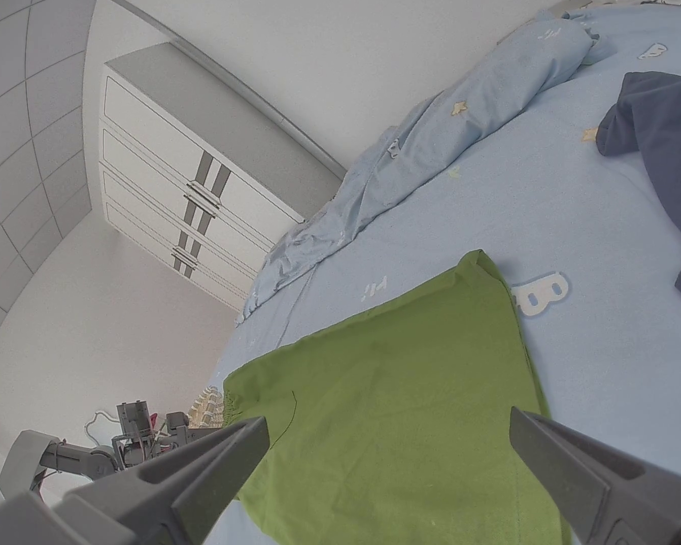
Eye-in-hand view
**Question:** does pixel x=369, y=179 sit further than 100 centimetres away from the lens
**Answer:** No.

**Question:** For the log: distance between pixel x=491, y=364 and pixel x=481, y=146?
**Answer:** 37.0 centimetres.

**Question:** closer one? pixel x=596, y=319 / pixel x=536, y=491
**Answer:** Pixel x=536, y=491.

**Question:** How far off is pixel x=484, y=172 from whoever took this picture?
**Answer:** 31.6 centimetres.

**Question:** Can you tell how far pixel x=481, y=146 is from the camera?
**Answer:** 37.1 centimetres.

